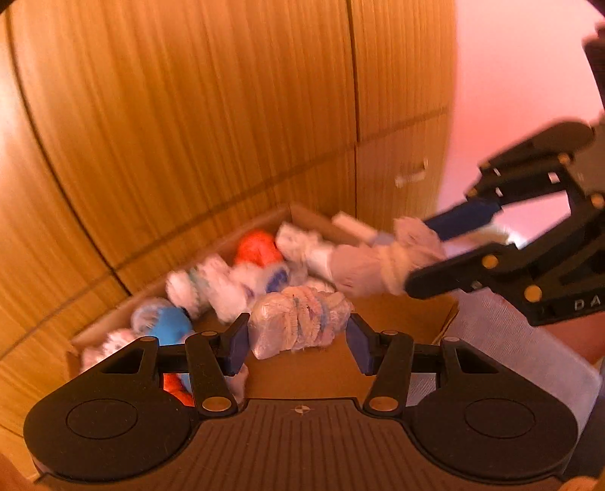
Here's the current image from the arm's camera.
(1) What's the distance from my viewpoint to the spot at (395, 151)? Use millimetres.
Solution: about 423 millimetres
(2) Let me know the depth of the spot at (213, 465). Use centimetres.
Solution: about 3.9 centimetres
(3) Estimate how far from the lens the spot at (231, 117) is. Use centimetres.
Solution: about 23.4 centimetres
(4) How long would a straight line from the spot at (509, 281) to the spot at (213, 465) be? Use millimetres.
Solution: about 112 millimetres
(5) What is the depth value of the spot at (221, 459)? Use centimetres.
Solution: about 4.1 centimetres
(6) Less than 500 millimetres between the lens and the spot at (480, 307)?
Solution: yes
